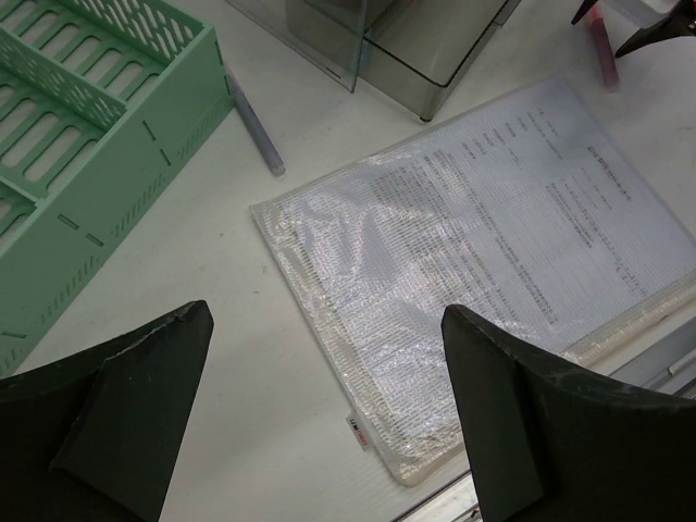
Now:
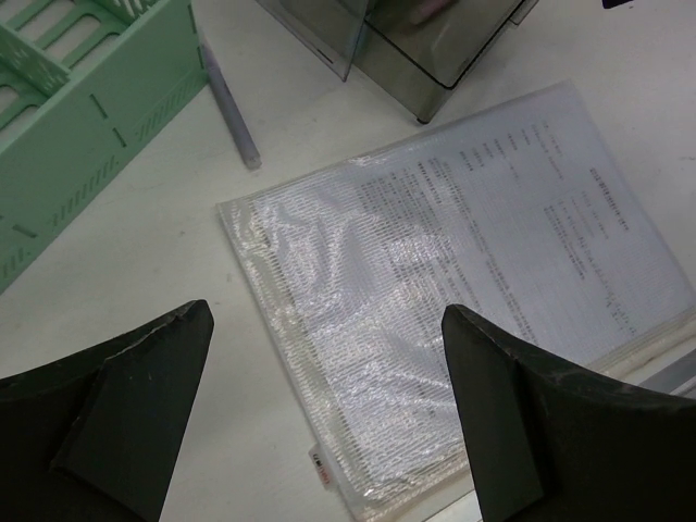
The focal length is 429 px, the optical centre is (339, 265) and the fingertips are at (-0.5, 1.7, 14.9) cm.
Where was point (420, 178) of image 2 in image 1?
[427, 170]
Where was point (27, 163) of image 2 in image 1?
[97, 181]
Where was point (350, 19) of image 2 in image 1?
[352, 37]
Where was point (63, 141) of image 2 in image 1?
[123, 161]
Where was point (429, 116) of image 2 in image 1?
[430, 115]
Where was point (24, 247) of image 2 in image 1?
[94, 254]
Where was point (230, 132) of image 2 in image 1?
[256, 146]
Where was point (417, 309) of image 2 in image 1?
[434, 284]
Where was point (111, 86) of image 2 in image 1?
[158, 113]
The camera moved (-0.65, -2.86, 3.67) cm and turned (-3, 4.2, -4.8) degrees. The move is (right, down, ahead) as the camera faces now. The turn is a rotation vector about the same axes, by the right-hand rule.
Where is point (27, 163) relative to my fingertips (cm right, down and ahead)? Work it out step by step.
In image 1: (97, 181)
Lens distortion: small
Without the rotation = (97, 181) rotated by (3, -4.2, 4.8) degrees = (60, 130)
Shift in x = 60 - 27 = 33 px
Pixels from centre = 60 - 339 = -279 px
Depth = (focal length * move right - pixels from centre * move ahead) / shift = (429 * (-0.65) - (-279) * 3.67) / 33 = (-278.85 - (-1023.93)) / 33 = 745.08 / 33 = 22.6 cm
Right of the camera: about -16.7 cm
Down from the camera: about -5.4 cm
From the fingertips = (right, down, depth) - fingertips = (-16.7, -5.4, 22.6) - (-0.5, 1.7, 14.9) = (-16.2, -7.1, 7.7) cm
Between the fingers? no
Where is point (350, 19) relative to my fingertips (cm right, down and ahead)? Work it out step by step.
In image 1: (352, 37)
Lens distortion: small, but the shift is too small to rely on once the turn is undone
Estimated depth: about 28.8 cm
Right of the camera: about 0.7 cm
Down from the camera: about -16.7 cm
From the fingertips = (right, down, depth) - fingertips = (0.7, -16.7, 28.8) - (-0.5, 1.7, 14.9) = (1.2, -18.4, 13.9) cm
Between the fingers? no
